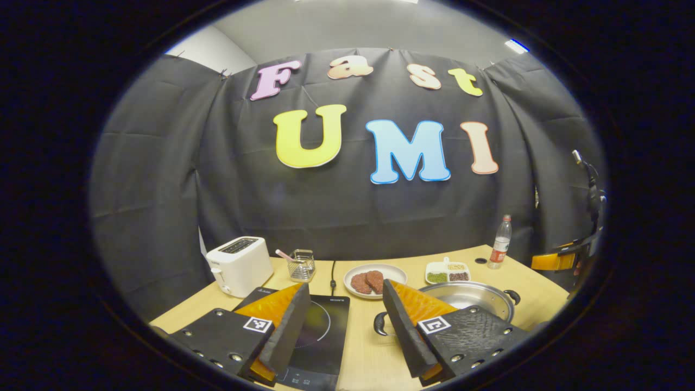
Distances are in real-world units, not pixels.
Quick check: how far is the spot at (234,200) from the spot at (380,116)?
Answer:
83.6 cm
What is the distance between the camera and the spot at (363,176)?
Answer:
72.5 cm
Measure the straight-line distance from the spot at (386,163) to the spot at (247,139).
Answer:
69.1 cm
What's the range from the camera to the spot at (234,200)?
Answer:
73.4 cm
